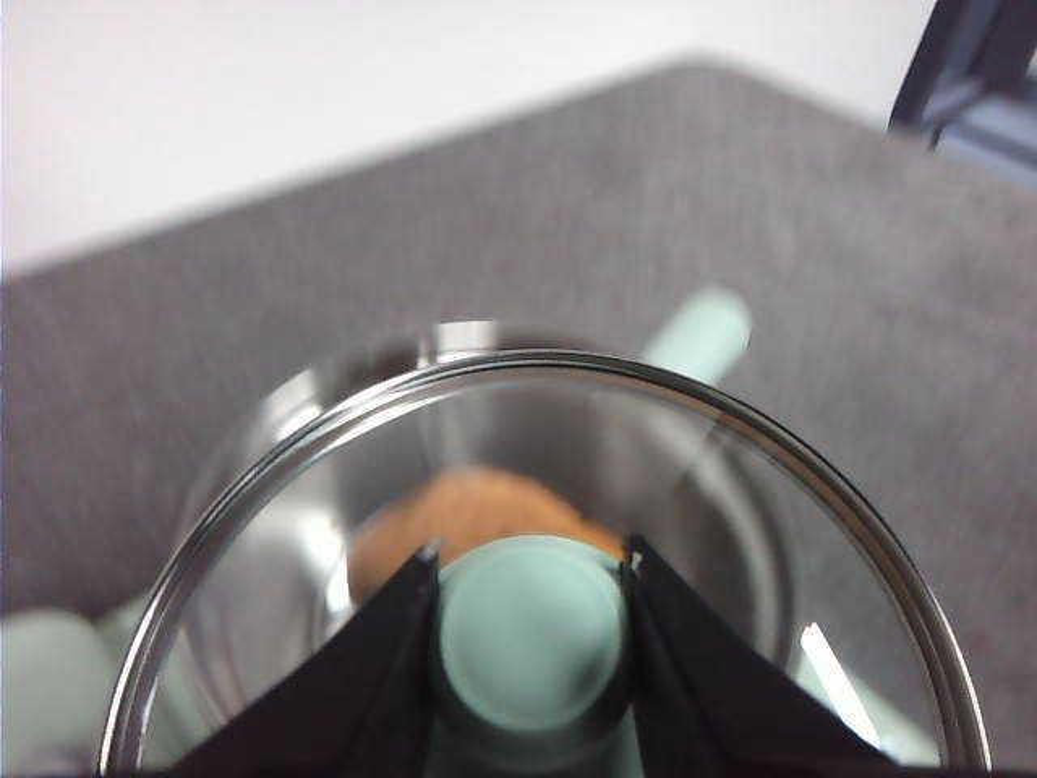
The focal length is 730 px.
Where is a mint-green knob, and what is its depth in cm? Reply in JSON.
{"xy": [530, 641], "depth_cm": 9.6}
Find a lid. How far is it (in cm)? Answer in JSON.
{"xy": [595, 449], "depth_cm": 17.5}
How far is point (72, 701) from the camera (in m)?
0.212
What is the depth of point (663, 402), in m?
0.168
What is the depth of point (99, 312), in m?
0.444
